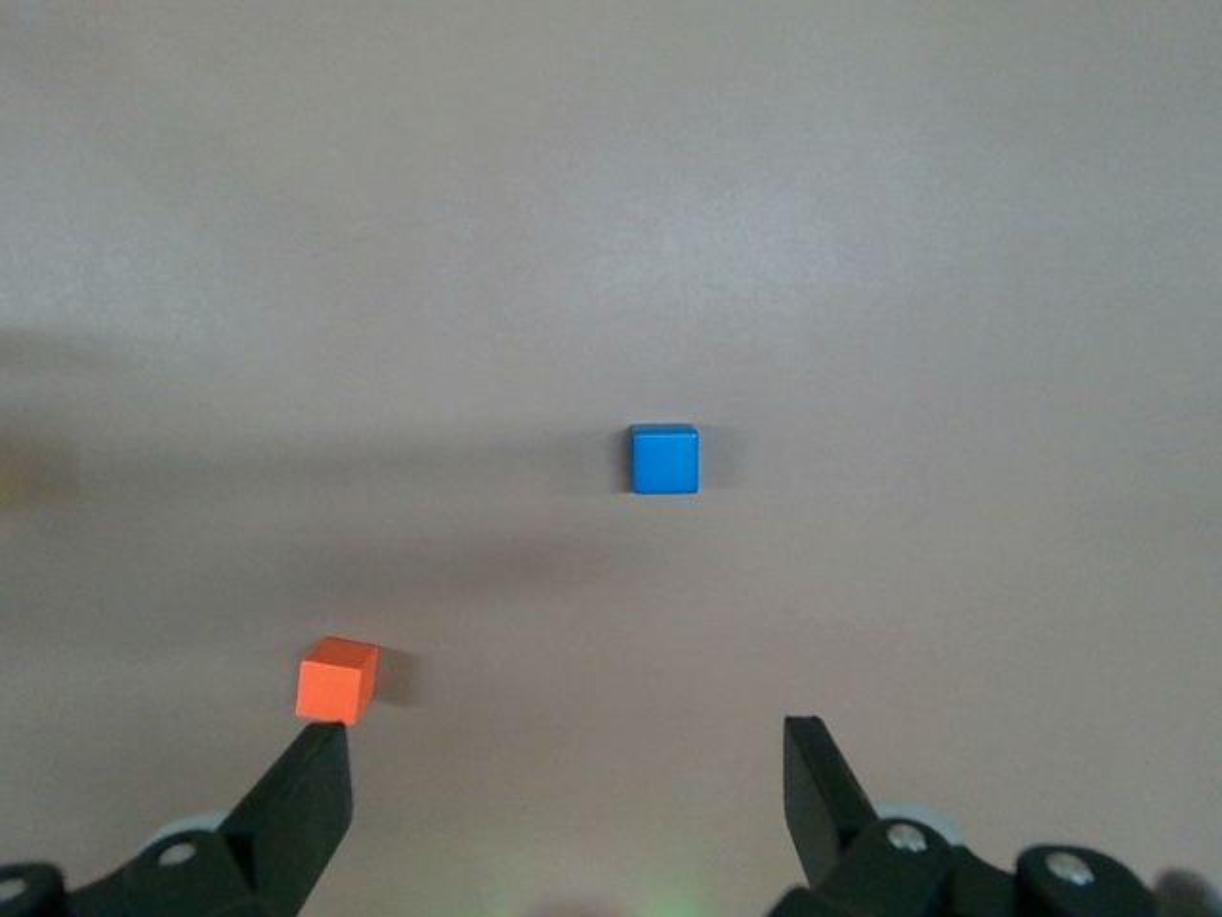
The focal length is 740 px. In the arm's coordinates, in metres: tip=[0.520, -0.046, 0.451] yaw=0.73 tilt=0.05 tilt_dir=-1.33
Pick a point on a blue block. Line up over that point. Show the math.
Blue block: pixel (663, 447)
Spot straight below the gripper: (610, 445)
Gap right in the picture ≈ 0.042 m
Gap up in the picture ≈ 0.004 m
Picture right, in the arm's axes = (cos(yaw), sin(yaw)) = (cos(0.73), sin(0.73)) = (0.745, 0.667)
Picture up, in the arm's axes = (-sin(yaw), cos(yaw)) = (-0.667, 0.745)
Move = gap right * picture right + gap up * picture up = 0.042 * (0.745, 0.667) + 0.004 * (-0.667, 0.745) = (0.029, 0.031) m
New position = tip + move = (0.520, -0.046) + (0.029, 0.031) = (0.549, -0.015) m
Length of the move = sqrt(0.029^2 + 0.031^2) = 0.042 m
Lined up before the move (within 0.02 m)? 0.042 >= 0.02, so no
